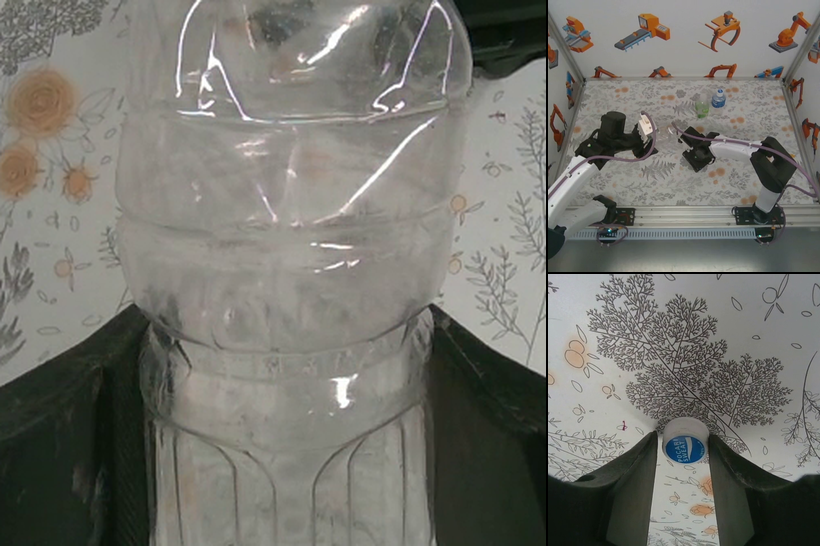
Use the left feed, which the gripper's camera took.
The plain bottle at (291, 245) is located 0.052 m from the end effector's fingertips.
